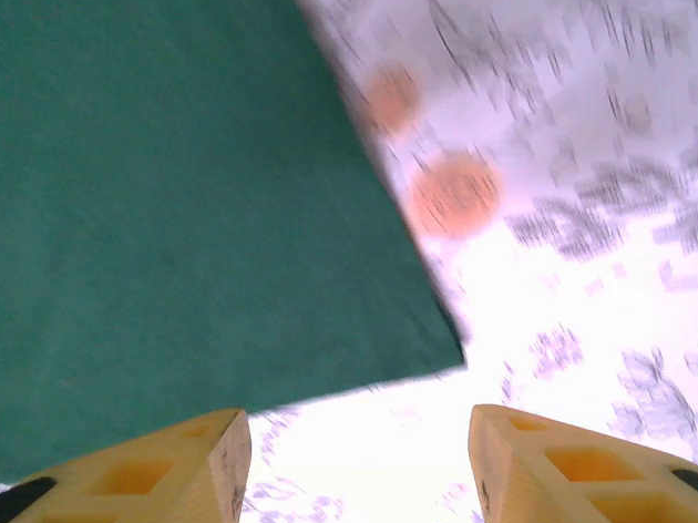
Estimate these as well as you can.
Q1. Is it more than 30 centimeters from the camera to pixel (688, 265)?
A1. no

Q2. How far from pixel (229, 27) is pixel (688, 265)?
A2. approx. 17.0 centimeters

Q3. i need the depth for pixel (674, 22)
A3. approx. 11.2 centimeters

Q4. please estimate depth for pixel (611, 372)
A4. approx. 14.6 centimeters

